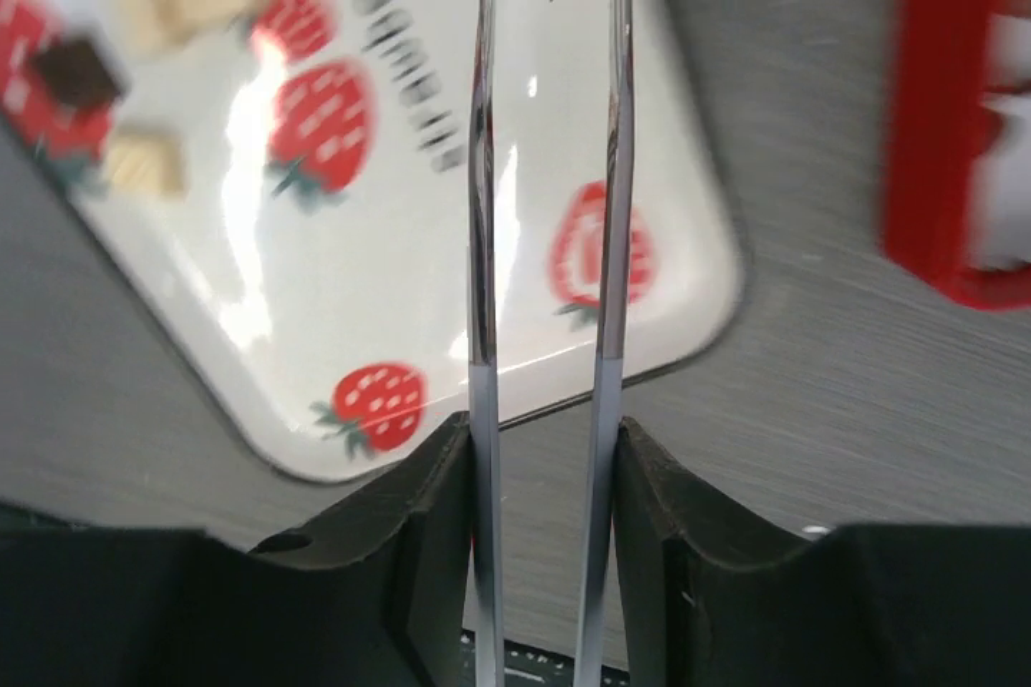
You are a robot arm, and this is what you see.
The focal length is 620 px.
Q: Suppose the photo fades out column by column, beginning on the right. Is the chocolate near (69, 67) gone before the middle of the picture?
A: no B: yes
A: A
Q: Where, left or right, would the red box near (947, 82) be in a top-bottom flipped copy of the picture?
A: right B: left
A: A
